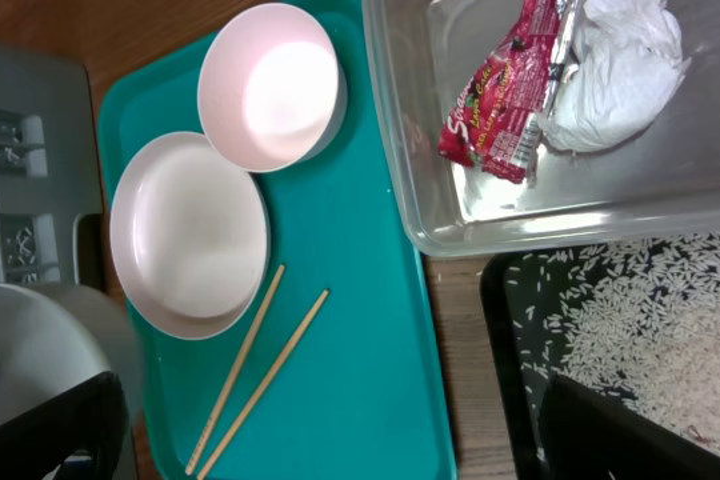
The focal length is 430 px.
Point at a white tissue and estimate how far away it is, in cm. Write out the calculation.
Location: (620, 88)
Endpoints: (580, 62), (669, 97)
Size in pixels = √((669 − 580)² + (97 − 62)²) = 96 px
Real size ≈ 4.7 cm
Distance from the camera = focal length × real size ÷ size in pixels = 430 × 4.7 ÷ 96 = 21.1 cm
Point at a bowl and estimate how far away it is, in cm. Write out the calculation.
Location: (271, 82)
Endpoints: (199, 112), (338, 62)
Size in pixels = √((338 − 199)² + (112 − 62)²) = 148 px
Real size ≈ 11.5 cm
Distance from the camera = focal length × real size ÷ size in pixels = 430 × 11.5 ÷ 148 = 33.4 cm
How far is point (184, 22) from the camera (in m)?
0.41
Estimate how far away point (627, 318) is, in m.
0.26
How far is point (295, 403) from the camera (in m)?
0.37
